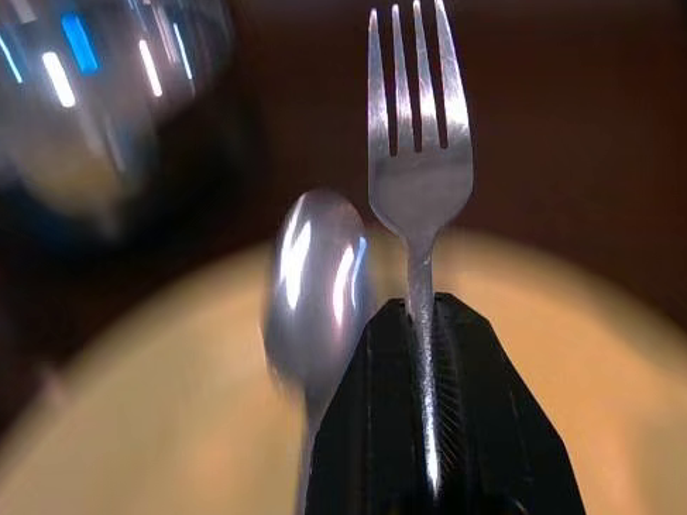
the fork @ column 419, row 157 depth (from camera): 5.0in.
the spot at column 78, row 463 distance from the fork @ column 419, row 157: 5.1in.
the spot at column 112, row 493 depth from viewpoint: 6.3in.
